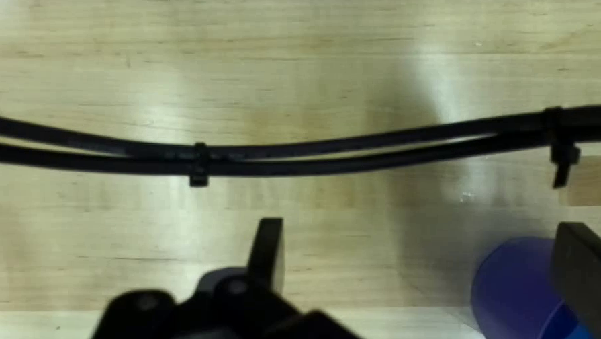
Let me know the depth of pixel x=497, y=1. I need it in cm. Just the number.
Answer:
24.9
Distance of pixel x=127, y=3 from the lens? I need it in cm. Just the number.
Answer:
25.9
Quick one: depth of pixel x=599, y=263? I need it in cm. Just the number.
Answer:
12.7
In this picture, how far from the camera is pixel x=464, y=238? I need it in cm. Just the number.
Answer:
25.3
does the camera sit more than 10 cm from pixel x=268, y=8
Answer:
Yes.
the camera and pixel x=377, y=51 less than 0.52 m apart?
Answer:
Yes.
